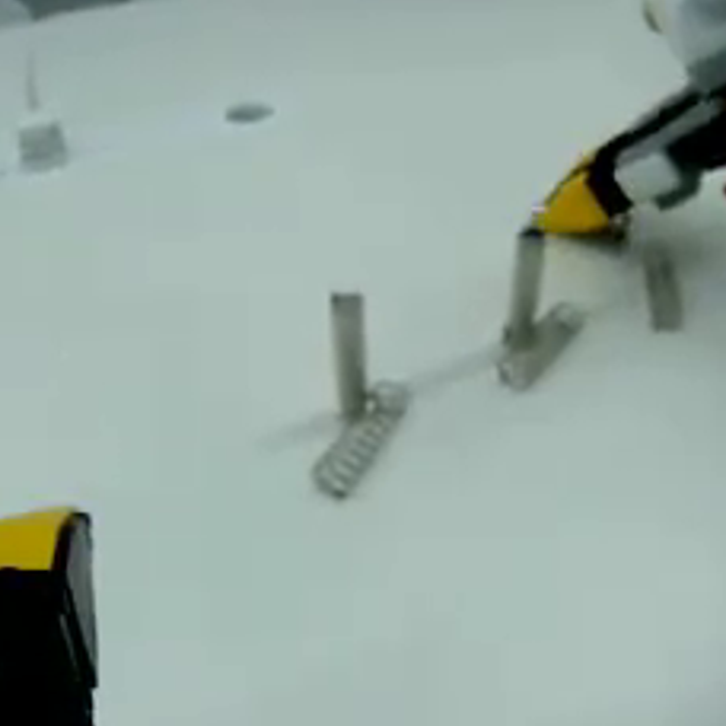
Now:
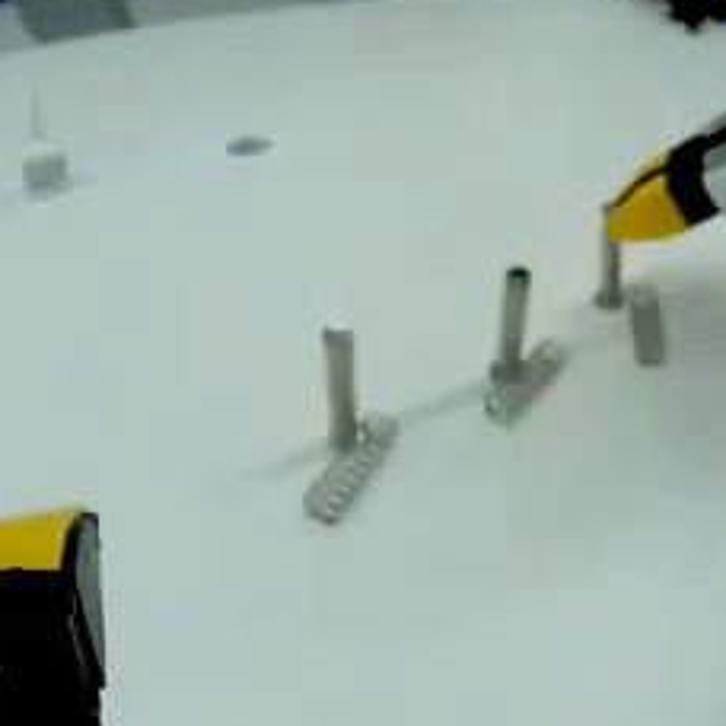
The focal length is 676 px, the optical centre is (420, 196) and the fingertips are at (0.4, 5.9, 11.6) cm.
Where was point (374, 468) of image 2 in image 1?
[385, 438]
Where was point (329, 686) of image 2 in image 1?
[339, 669]
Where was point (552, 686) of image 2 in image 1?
[568, 667]
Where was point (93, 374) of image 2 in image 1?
[92, 350]
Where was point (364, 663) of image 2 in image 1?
[376, 644]
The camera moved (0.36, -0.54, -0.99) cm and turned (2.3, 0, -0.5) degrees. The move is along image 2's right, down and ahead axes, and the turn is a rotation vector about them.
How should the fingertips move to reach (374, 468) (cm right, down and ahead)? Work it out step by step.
Match in image 1: (385, 438)
Lens distortion: too large to triangulate
Depth by eye ≈ 26.0 cm
Right of the camera ≈ -1.9 cm
Down from the camera ≈ 11.1 cm
From the fingertips = (right, down, depth) - fingertips = (-1.9, 11.1, 26.0) - (0.4, 5.9, 11.6) = (-2.3, 5.2, 14.4) cm
Would closing now pinch that exact spot? no
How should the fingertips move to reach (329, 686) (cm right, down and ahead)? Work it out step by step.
Match in image 1: (339, 669)
Lens distortion: too large to triangulate
Depth by eye ≈ 17.2 cm
Right of the camera ≈ -2.9 cm
Down from the camera ≈ 15.5 cm
From the fingertips = (right, down, depth) - fingertips = (-2.9, 15.5, 17.2) - (0.4, 5.9, 11.6) = (-3.3, 9.6, 5.6) cm
Would closing now pinch that exact spot? no
